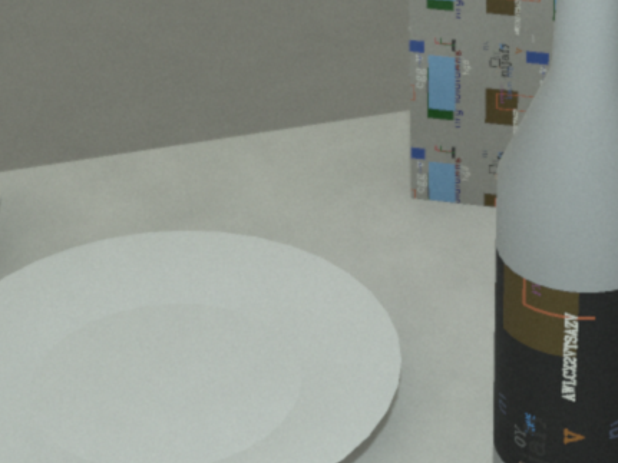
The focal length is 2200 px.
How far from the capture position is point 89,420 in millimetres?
1104

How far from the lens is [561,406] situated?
96.5cm

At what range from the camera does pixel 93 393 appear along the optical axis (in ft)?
3.680

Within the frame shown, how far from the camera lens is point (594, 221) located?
35.79 inches

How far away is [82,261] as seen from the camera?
1201 mm

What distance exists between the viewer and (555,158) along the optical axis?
90.9 cm

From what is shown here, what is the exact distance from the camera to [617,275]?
3.039 feet

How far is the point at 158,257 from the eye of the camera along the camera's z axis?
3.953 ft
